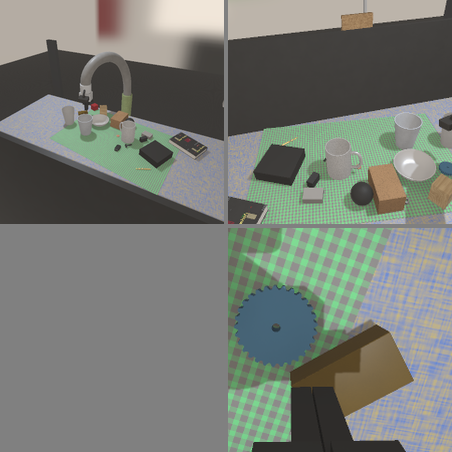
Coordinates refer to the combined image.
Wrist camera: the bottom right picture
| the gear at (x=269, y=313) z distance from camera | 0.137 meters. |
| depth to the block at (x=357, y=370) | 0.149 meters. |
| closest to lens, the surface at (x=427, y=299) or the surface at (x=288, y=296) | The surface at (x=288, y=296). |
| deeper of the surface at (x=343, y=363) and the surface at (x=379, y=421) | The surface at (x=379, y=421). |
